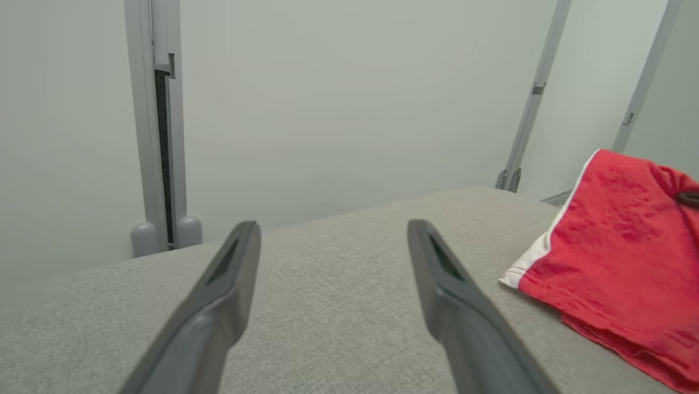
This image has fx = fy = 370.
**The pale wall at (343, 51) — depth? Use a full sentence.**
The estimated depth of the pale wall at (343, 51) from the camera is 67.3cm.

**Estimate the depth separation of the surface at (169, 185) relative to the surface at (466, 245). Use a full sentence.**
Taking the surface at (466, 245) as the reference, the surface at (169, 185) is farther away by 19.5cm.

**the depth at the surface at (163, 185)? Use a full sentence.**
In camera coordinates, the surface at (163, 185) has a depth of 58.2cm.

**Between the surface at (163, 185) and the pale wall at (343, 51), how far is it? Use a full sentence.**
The real-world distance between the pale wall at (343, 51) and the surface at (163, 185) is approximately 38.6cm.

